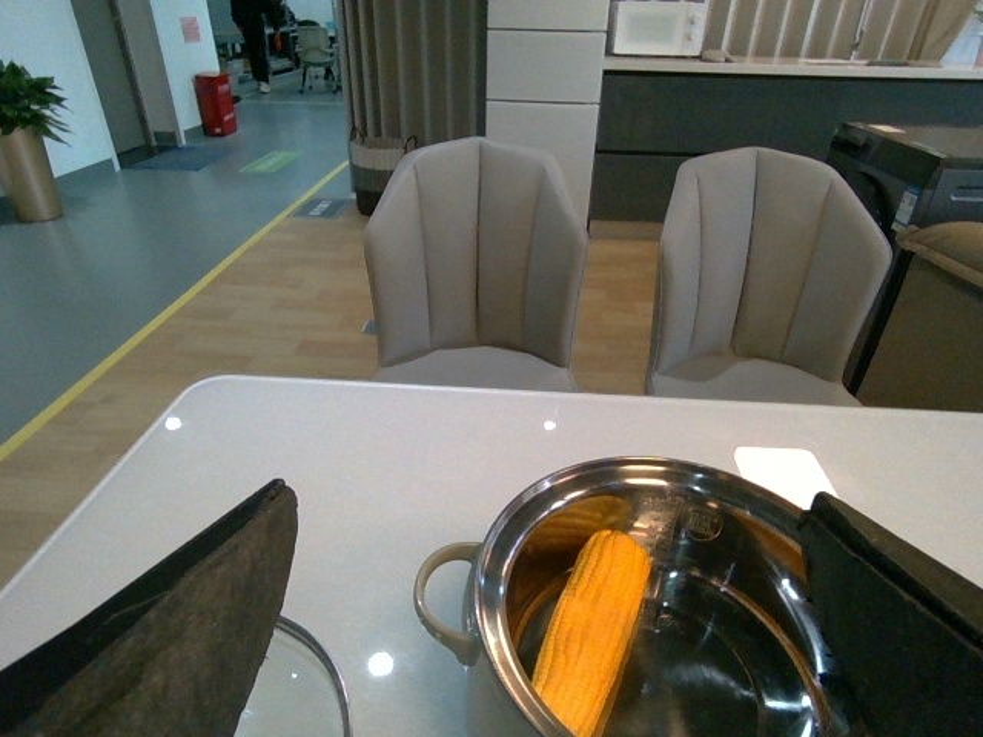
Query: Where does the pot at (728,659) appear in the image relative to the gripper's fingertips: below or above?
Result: Below.
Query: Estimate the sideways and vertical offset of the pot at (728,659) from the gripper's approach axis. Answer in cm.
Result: 15.4cm to the right; 30.4cm down.
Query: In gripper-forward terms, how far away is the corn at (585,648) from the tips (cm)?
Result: Approx. 15.7cm.
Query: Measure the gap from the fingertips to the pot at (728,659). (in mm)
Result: Approx. 388mm.
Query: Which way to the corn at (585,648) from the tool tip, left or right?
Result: Right.
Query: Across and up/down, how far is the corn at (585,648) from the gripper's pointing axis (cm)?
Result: 4.9cm to the right; 25.4cm down.
